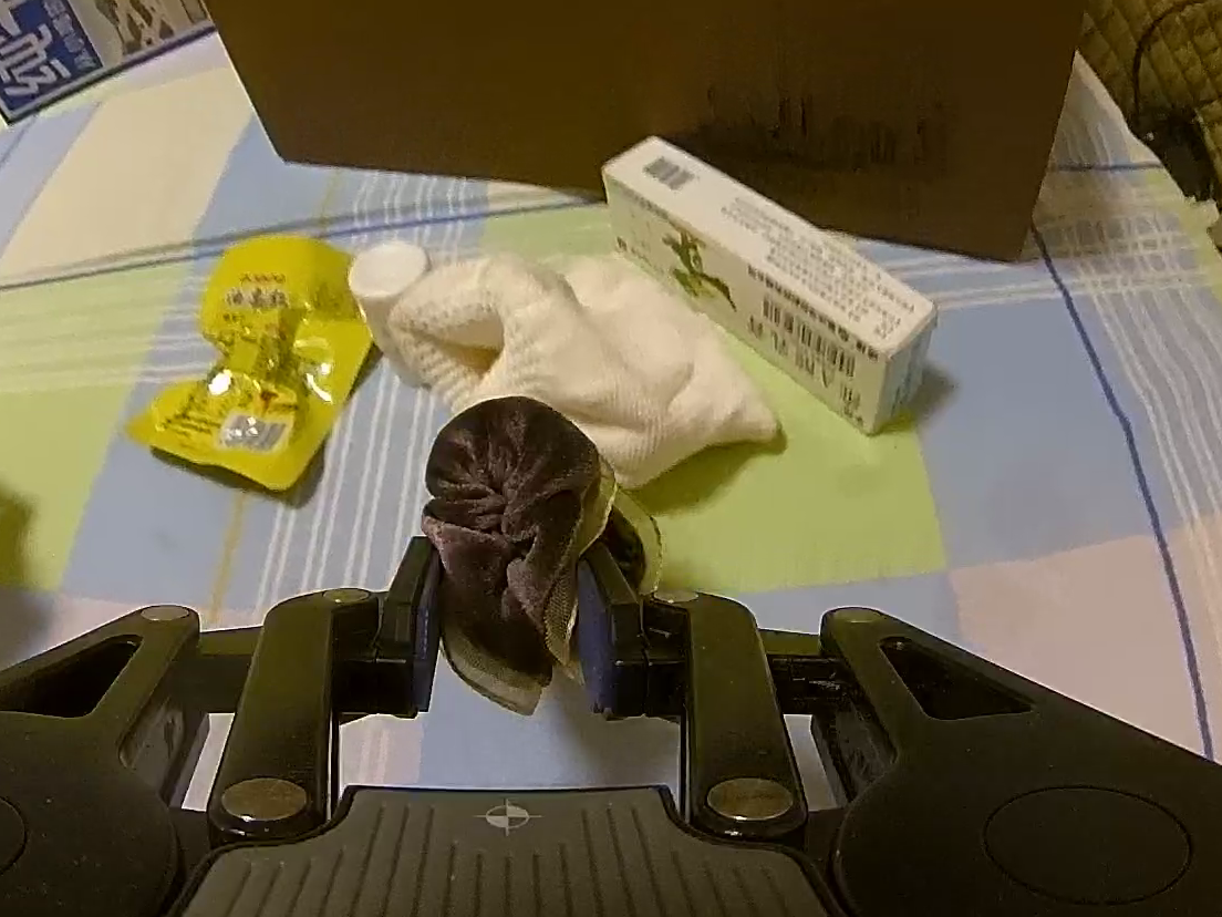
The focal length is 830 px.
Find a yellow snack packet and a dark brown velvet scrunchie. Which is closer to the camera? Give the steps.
Yellow snack packet: pixel (258, 388), depth ≈ 29.2 cm
Dark brown velvet scrunchie: pixel (508, 515), depth ≈ 13.2 cm
Depths: 13.2 < 29.2
Answer: dark brown velvet scrunchie
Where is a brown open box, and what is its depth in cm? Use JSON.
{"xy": [641, 59], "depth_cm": 27.0}
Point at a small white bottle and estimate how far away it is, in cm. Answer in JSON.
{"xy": [385, 287], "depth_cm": 25.9}
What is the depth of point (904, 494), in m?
0.23
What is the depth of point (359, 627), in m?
0.09
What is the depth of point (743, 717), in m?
0.07
